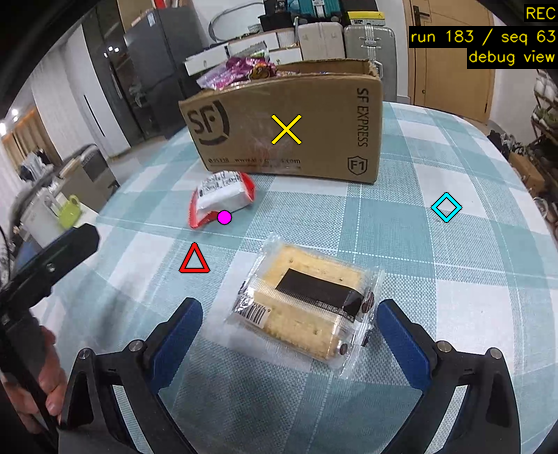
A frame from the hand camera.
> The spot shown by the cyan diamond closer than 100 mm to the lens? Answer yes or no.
no
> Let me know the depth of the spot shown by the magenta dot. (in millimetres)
214 mm
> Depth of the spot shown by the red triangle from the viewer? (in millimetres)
189 mm
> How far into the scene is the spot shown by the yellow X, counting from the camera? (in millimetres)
187 mm
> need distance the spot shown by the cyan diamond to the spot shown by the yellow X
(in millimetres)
180 mm
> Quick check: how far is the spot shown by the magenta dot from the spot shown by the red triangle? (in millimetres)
52 mm
